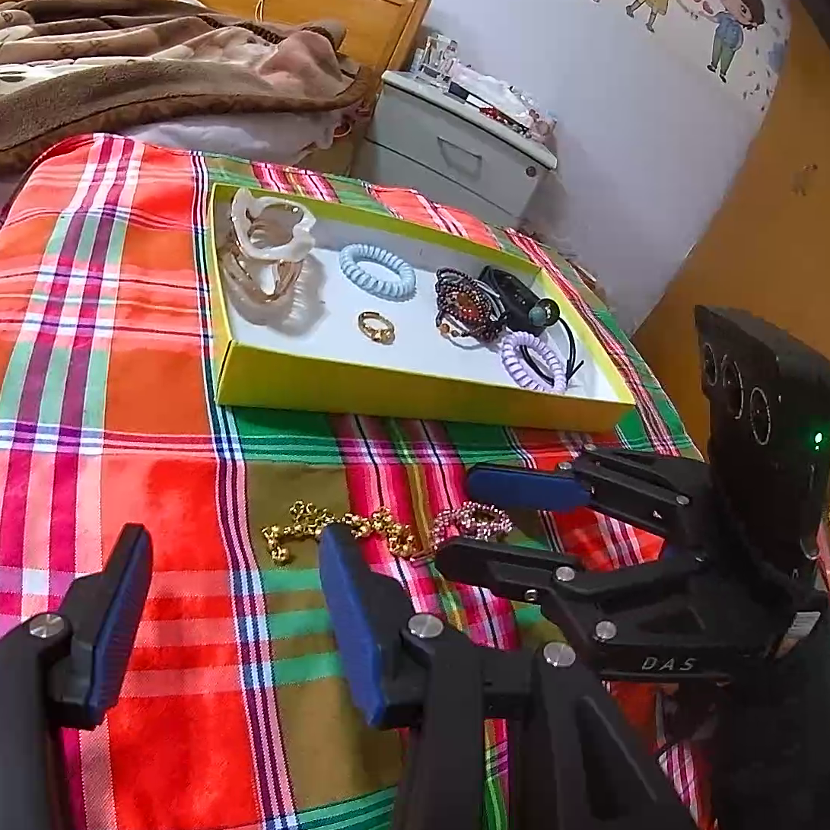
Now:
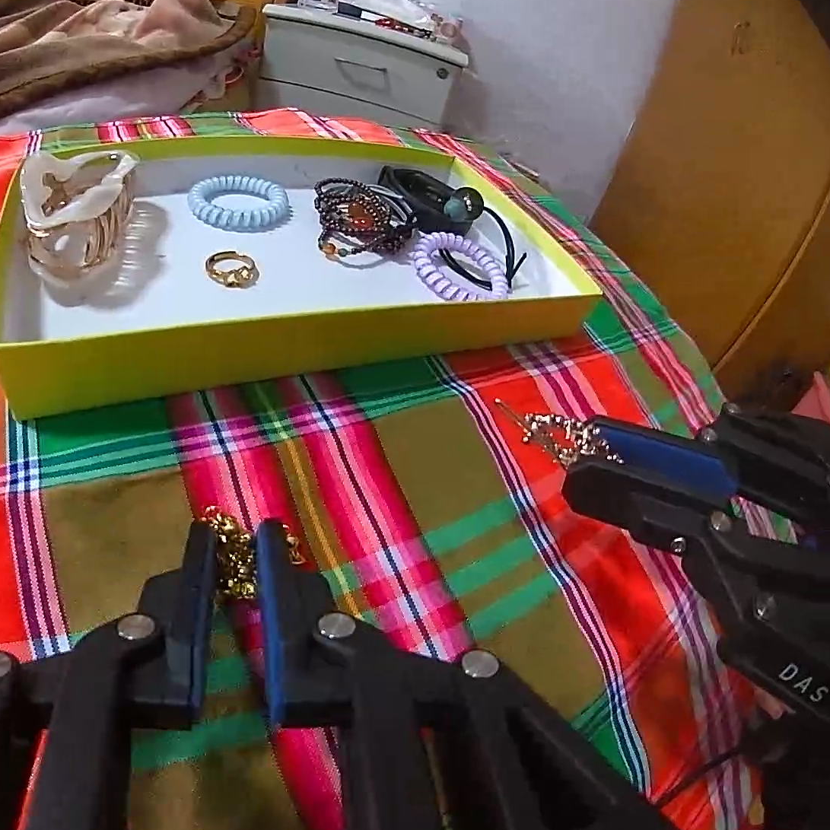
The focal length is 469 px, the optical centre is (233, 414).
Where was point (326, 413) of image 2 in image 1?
[437, 452]
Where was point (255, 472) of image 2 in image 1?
[392, 482]
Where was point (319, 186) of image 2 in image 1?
[439, 273]
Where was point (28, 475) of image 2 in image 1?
[232, 448]
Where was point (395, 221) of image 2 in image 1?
[493, 316]
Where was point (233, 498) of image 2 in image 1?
[376, 498]
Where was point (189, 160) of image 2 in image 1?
[339, 223]
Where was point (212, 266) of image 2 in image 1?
[363, 321]
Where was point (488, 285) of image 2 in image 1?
[552, 381]
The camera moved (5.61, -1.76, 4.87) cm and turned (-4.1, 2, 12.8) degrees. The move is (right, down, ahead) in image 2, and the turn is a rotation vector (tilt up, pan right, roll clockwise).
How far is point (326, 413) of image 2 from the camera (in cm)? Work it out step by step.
In image 1: (437, 452)
Lens distortion: too large to triangulate
Estimated depth ≈ 15.9 cm
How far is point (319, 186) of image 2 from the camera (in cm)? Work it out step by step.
In image 1: (439, 273)
Lens distortion: too large to triangulate
Estimated depth ≈ 23.4 cm
